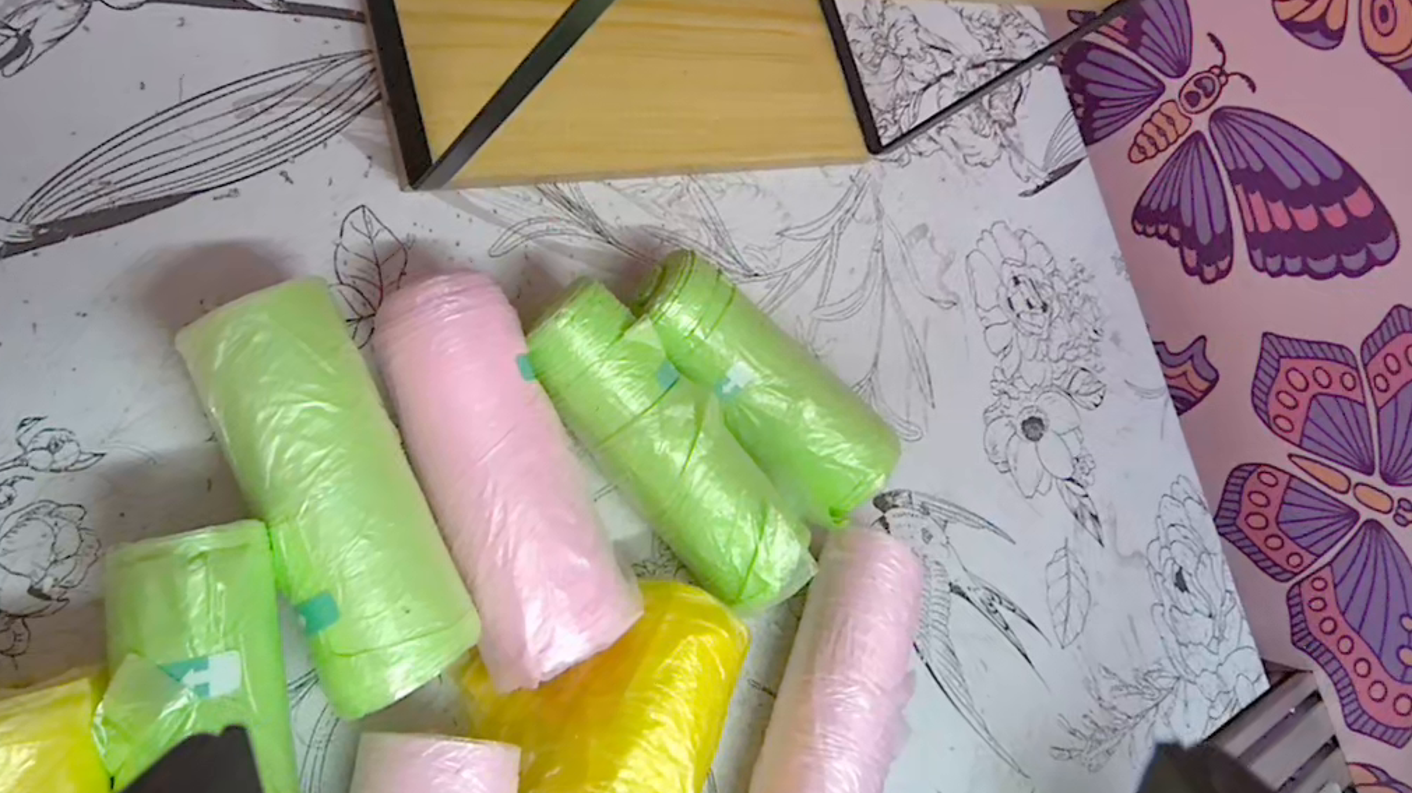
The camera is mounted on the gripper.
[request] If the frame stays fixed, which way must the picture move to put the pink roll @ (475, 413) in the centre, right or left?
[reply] right
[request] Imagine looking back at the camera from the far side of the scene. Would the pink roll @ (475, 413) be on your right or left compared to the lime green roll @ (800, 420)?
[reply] right
